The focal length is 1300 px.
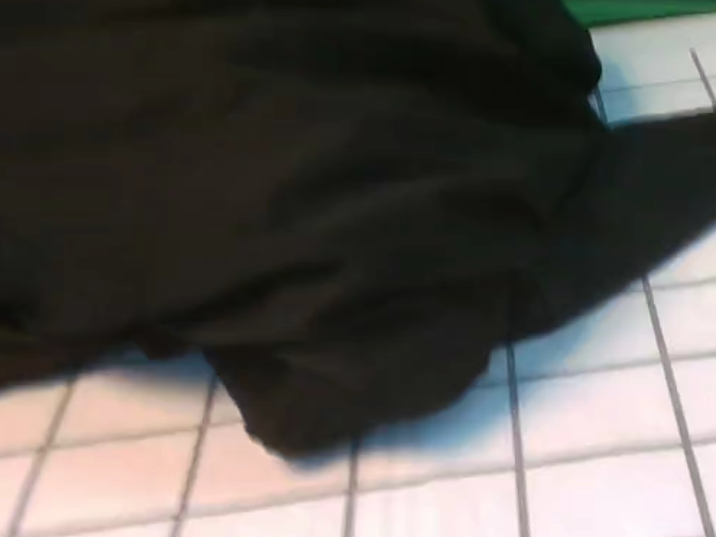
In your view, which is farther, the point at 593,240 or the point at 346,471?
the point at 593,240

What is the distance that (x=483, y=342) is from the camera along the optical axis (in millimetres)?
384

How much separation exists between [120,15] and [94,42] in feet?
0.096

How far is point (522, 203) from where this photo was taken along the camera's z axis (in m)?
0.403

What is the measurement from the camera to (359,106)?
0.408 metres

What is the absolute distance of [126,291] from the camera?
0.396 m

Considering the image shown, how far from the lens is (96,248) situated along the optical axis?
39.9 centimetres

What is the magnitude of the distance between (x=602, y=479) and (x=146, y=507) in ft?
0.423

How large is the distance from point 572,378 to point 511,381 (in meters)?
0.019

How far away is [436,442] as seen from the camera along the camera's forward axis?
38.5 centimetres

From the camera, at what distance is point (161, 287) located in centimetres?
38.7

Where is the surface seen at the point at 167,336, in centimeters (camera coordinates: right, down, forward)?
(-6.0, 2.2, 44.1)

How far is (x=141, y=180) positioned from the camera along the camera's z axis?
397 millimetres

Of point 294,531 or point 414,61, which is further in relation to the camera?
point 414,61

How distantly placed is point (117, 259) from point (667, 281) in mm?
176

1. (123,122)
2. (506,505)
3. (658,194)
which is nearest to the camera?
(506,505)

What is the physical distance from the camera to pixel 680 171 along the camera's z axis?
0.478m

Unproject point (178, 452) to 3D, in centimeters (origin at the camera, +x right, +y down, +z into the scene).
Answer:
(-5.2, 5.4, 40.6)

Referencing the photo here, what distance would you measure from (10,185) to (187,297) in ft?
0.221

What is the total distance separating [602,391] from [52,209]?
0.559ft

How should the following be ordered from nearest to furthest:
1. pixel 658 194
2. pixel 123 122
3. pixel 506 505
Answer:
pixel 506 505 < pixel 123 122 < pixel 658 194

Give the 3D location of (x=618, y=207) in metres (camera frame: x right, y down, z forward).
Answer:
(0.092, -0.021, 0.459)

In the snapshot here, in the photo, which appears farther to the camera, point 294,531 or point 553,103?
point 553,103
